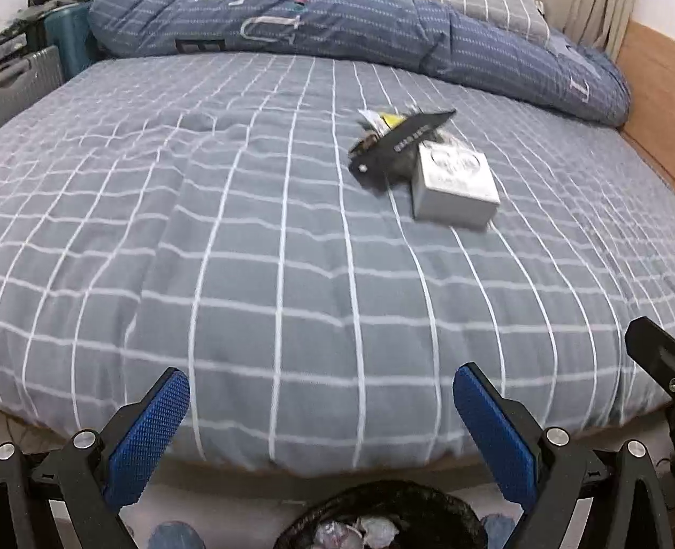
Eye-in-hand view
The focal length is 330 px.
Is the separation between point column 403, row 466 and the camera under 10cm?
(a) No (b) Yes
a
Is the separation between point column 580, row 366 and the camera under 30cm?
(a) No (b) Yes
b
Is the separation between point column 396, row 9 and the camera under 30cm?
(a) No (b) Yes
a
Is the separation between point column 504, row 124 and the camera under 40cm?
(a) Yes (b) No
b
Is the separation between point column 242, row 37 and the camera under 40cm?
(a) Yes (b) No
b
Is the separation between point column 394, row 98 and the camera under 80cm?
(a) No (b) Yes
b
